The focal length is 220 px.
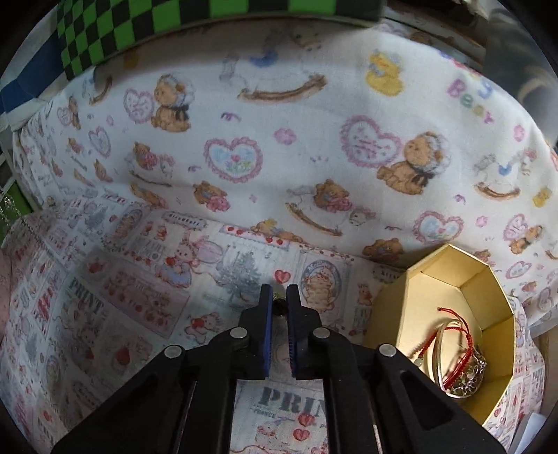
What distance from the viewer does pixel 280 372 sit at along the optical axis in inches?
4.04

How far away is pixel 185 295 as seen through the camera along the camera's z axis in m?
0.13

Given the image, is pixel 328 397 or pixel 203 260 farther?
pixel 203 260

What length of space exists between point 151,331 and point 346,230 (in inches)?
5.57

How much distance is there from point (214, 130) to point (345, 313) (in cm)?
13.3

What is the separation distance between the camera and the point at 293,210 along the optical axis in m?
0.14

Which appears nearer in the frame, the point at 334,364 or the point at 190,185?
the point at 334,364

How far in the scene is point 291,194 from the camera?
12.5 cm

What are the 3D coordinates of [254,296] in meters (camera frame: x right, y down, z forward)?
(-0.016, 0.038, 0.131)

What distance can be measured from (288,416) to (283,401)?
0.01 meters

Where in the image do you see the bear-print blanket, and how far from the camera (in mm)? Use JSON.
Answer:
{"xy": [279, 140], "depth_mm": 98}

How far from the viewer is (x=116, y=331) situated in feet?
0.33

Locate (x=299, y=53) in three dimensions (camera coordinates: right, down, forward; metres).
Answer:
(0.008, -0.071, 0.061)

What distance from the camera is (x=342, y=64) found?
0.06 m

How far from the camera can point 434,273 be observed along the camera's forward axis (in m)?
0.13

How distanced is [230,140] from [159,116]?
0.159ft

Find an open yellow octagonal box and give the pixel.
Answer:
(488, 279)

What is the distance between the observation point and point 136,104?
91 mm

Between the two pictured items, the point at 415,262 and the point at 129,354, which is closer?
the point at 129,354

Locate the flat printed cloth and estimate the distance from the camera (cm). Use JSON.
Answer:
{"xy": [140, 297], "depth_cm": 12.0}
